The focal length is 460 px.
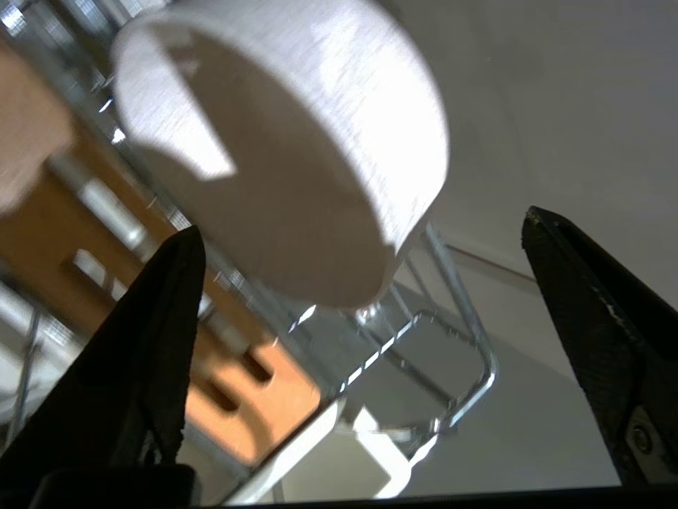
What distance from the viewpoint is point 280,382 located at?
203mm

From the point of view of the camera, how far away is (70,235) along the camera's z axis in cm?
15.2

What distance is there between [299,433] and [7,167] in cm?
15.3

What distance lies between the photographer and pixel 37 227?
0.147m

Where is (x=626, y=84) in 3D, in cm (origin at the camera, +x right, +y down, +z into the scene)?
(13.8, -8.2, 22.3)

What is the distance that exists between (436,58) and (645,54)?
0.449ft

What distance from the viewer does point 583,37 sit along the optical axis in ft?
0.732

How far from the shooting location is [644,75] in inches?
8.37

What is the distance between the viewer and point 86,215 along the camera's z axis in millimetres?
154

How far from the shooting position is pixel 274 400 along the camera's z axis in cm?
20.3

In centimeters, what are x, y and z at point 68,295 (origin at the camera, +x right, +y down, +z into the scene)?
(-9.1, 1.4, 15.3)

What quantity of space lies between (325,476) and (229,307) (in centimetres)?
12.6

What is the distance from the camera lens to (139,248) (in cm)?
16.5

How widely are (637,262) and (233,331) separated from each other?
10.25 inches

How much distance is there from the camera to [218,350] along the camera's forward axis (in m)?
0.189

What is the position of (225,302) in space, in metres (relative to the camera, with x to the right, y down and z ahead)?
(-0.046, 0.020, 0.188)

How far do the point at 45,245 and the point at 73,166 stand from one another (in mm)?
27
